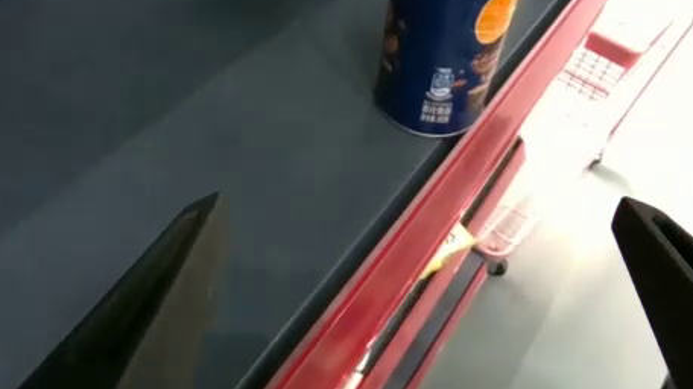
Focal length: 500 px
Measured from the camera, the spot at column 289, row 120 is 29.8 cm away.
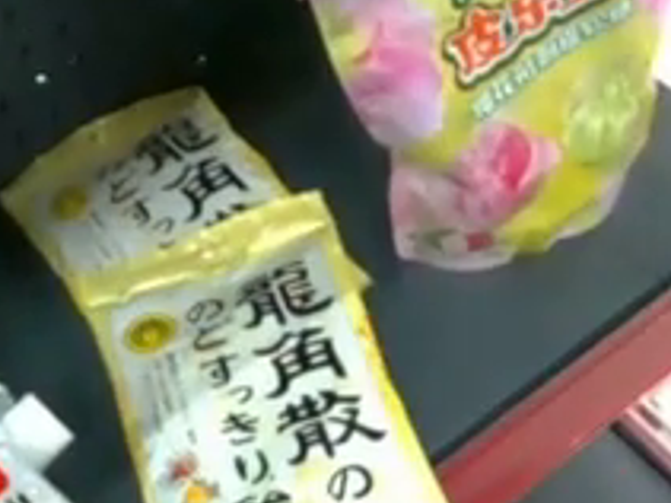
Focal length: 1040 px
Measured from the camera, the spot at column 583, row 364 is 50.6 cm away.
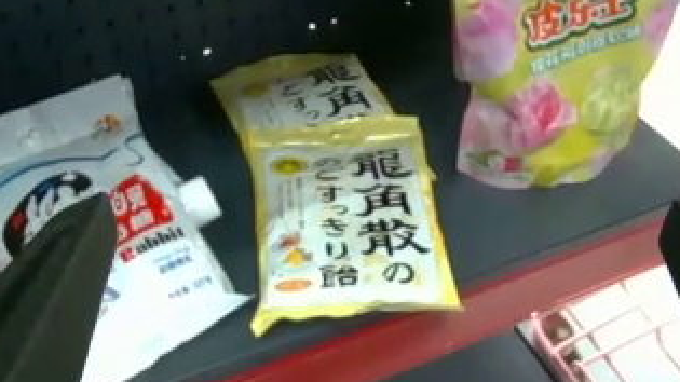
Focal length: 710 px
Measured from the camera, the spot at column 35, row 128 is 50.1 cm away.
